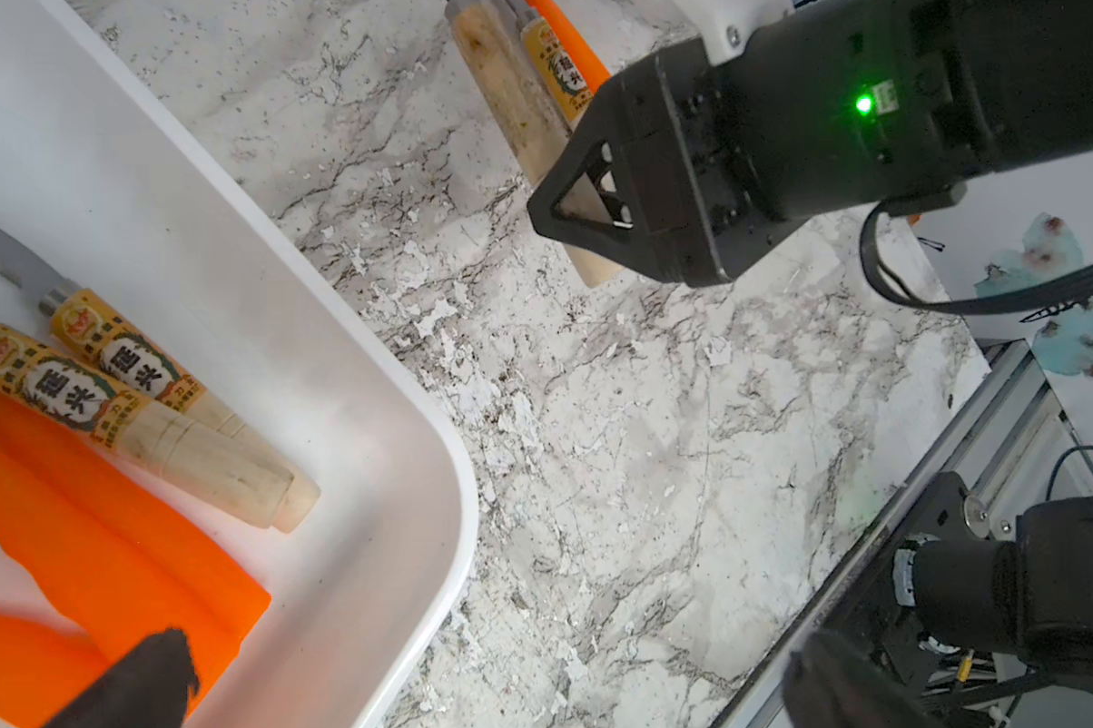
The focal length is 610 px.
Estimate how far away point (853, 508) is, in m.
0.437
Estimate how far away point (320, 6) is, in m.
0.363
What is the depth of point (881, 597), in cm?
40.6
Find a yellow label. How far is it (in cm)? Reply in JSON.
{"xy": [92, 330], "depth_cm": 24.7}
